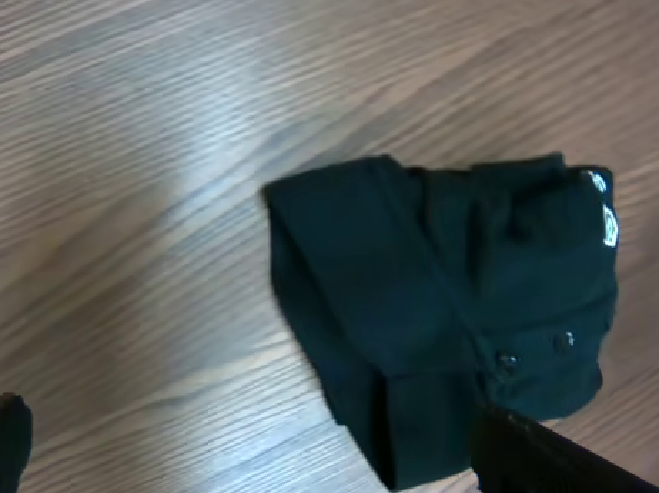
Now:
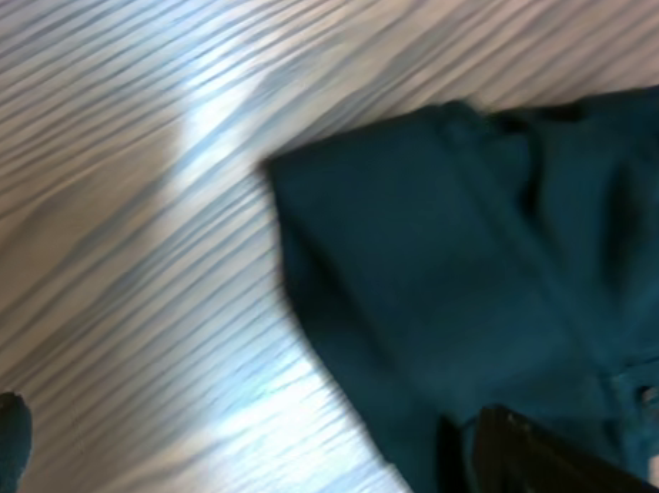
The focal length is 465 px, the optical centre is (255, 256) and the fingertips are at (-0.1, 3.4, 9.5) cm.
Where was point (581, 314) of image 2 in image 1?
[455, 294]
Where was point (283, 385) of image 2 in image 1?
[265, 345]
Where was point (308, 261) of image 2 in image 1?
[289, 254]
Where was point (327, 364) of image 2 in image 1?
[297, 335]
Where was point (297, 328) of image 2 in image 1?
[278, 306]
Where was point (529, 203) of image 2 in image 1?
[422, 219]
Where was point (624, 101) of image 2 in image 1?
[496, 168]
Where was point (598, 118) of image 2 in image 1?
[478, 177]
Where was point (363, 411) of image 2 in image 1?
[321, 373]
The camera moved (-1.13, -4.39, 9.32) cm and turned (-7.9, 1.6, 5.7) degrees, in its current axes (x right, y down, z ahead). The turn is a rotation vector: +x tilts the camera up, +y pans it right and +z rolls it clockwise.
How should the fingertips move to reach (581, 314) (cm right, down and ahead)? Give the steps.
Same point in image 1: (455, 294)
Lens distortion: small
Without the rotation = (455, 294) rotated by (7.9, -1.6, -5.7) degrees = (440, 211)
Shift in x = 440 - 581 = -141 px
Pixels from centre = 440 - 255 = 185 px
Depth = (focal length · move right - pixels from centre · move ahead) / shift = (465 · (-1.13) - 185 · 9.32) / (-141) = (-525.45 - 1724.2) / (-141) = -2249.65 / (-141) = 16.0 cm
Right of the camera ≈ 11.4 cm
Down from the camera ≈ 2.0 cm
Offset = (right, down, depth) - fingertips = (11.4, 2.0, 16.0) - (-0.1, 3.4, 9.5) = (11.5, -1.4, 6.5) cm
If I closed now, would that point be between the fingertips? no
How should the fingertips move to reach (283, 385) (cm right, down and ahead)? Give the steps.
Same point in image 1: (265, 345)
Lens distortion: small
Without the rotation = (265, 345) rotated by (7.9, -1.6, -5.7) degrees = (257, 279)
Shift in y = 279 - 385 = -106 px
Pixels from centre = 279 - 256 = 23 px
Depth = (focal length · move down - pixels from centre · move ahead) / shift = (465 · (-4.39) - 23 · 9.32) / (-106) = (-2041.35 - 214.36) / (-106) = -2255.71 / (-106) = 21.3 cm
Right of the camera = (x - centre x) · depth / focal length = (283 - 255) · 21.3 / 465 = 1.3 cm
Down from the camera = (y - centre y) · depth / focal length = (385 - 256) · 21.3 / 465 = 5.9 cm
Offset = (right, down, depth) - fingertips = (1.3, 5.9, 21.3) - (-0.1, 3.4, 9.5) = (1.4, 2.5, 11.8) cm
If I closed now, would that point be between the fingertips? no
